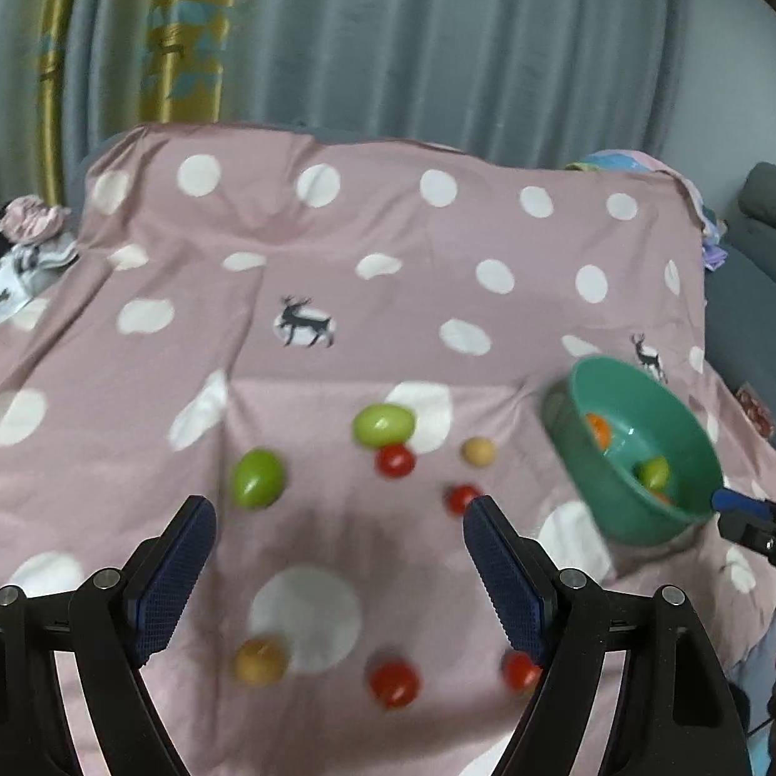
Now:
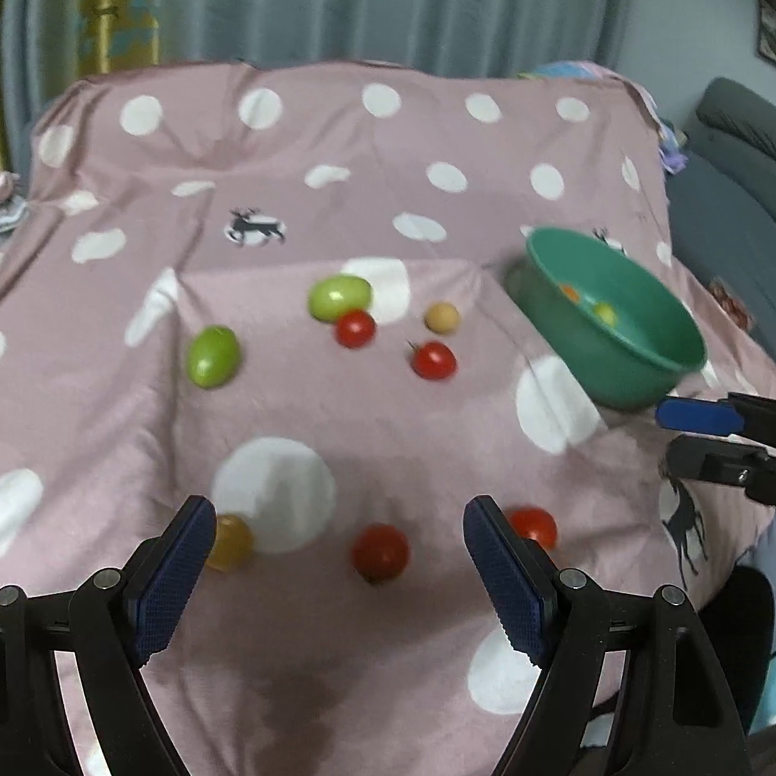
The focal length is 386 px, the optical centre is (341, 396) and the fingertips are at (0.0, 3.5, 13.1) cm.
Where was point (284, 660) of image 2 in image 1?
[300, 764]
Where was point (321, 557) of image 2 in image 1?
[341, 681]
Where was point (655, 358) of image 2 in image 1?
[668, 510]
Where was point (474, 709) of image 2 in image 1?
out of view
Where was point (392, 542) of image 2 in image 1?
[406, 674]
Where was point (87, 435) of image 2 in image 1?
[127, 536]
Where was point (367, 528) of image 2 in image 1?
[385, 658]
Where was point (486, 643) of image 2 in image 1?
[474, 763]
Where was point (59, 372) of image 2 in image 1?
[100, 457]
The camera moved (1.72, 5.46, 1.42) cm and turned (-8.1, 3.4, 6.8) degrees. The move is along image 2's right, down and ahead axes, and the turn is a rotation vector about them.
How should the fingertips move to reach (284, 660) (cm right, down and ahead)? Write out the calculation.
In image 1: (300, 764)
Lens distortion: too large to triangulate
Depth: about 14.2 cm
Right of the camera: about -2.6 cm
Down from the camera: about 11.8 cm
From the fingertips = (right, down, depth) - fingertips = (-2.6, 11.8, 14.2) - (0.0, 3.5, 13.1) = (-2.6, 8.3, 1.1) cm
Would the fingertips close on that exact spot? no
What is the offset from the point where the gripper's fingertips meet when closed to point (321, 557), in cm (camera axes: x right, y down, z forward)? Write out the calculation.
In image 1: (341, 681)
Lens distortion: too large to triangulate
Depth: about 18.4 cm
Right of the camera: about -1.0 cm
Down from the camera: about 8.2 cm
From the fingertips = (right, down, depth) - fingertips = (-1.0, 8.2, 18.4) - (0.0, 3.5, 13.1) = (-1.0, 4.7, 5.3) cm
Would the fingertips close on that exact spot? no
